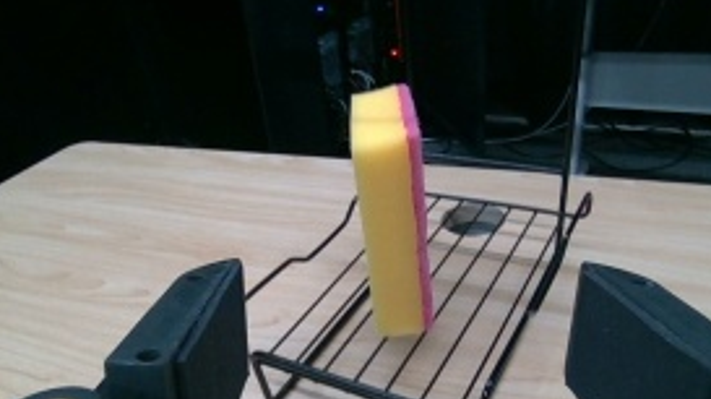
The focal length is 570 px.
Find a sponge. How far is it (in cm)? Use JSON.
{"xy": [386, 152], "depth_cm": 23.8}
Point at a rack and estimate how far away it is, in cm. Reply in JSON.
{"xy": [498, 241], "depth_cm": 41.8}
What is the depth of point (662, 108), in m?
1.49
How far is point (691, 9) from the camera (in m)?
1.56
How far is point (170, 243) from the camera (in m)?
0.48
